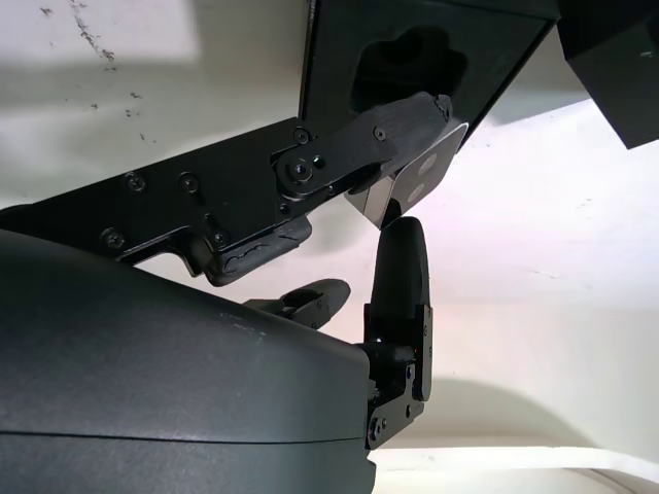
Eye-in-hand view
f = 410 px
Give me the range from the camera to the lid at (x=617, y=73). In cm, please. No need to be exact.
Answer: Looks like 16 centimetres.
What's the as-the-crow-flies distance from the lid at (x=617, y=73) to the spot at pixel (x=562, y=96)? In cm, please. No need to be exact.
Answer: That's roughly 7 centimetres.
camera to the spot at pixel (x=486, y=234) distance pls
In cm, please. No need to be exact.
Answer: Roughly 43 centimetres from the viewpoint.
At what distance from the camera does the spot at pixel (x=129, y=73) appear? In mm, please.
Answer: Around 218 millimetres.
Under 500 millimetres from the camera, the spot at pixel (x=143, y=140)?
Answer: yep
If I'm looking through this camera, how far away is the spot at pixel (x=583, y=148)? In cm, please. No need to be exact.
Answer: Close to 28 centimetres.
